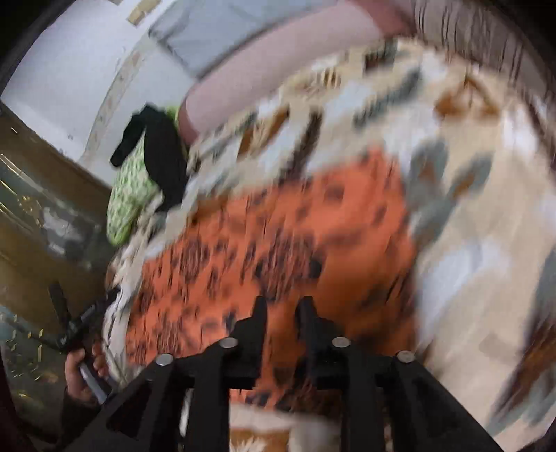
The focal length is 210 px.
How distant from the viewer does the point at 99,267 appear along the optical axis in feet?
3.072

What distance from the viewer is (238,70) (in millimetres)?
455

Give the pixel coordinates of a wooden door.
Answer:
[41,208]

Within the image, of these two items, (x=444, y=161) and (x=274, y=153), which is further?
(x=274, y=153)

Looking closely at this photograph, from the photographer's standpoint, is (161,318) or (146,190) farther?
(146,190)

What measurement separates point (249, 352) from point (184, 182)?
1.967 feet

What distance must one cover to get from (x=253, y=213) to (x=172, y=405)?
238mm

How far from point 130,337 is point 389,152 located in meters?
0.531

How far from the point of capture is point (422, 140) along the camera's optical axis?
18.9 cm

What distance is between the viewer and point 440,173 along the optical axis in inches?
6.42

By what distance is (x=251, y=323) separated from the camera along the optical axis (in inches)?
3.82

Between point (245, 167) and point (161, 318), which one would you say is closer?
point (161, 318)

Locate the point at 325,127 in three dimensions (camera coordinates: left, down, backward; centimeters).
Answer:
(-7.2, -19.5, -31.5)

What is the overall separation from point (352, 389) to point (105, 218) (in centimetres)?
152.7

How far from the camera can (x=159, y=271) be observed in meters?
0.357

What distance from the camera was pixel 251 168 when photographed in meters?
0.385

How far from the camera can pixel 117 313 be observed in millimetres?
507

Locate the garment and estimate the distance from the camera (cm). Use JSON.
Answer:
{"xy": [295, 243], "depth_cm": 20.7}

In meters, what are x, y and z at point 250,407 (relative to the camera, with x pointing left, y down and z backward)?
(0.032, 0.166, -0.169)
